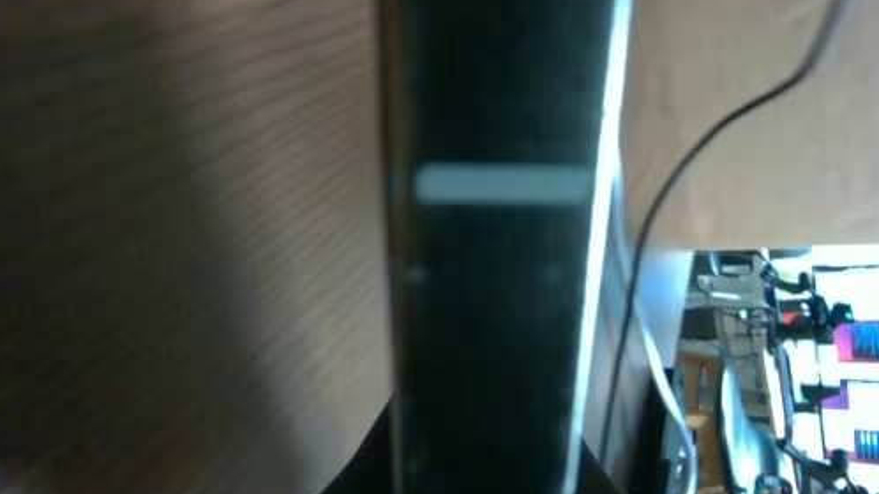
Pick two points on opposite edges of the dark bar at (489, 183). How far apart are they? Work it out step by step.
Physical size ≈ 1.9 cm
Endpoints: (385, 183), (609, 183)
Size in the image = 609 − 385 = 224 px
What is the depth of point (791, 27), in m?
0.684
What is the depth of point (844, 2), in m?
0.653
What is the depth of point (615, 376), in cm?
41.5
